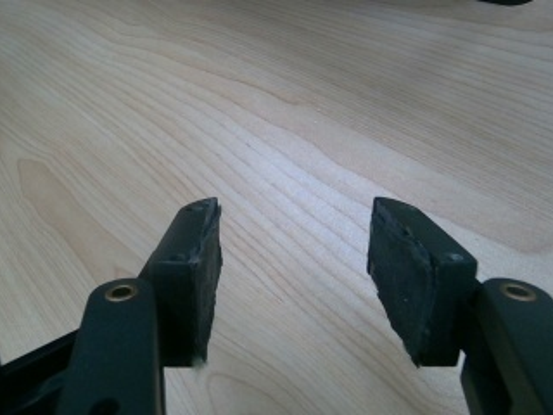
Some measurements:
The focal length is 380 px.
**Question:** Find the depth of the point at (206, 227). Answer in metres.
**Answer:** ~0.086 m

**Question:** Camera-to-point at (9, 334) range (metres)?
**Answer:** ~0.195 m

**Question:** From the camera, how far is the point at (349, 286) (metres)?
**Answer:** ~0.157 m

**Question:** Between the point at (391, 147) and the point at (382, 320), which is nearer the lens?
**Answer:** the point at (382, 320)

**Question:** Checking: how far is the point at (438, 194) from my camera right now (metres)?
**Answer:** ~0.163 m

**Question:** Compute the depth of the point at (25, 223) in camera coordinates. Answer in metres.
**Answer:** ~0.225 m

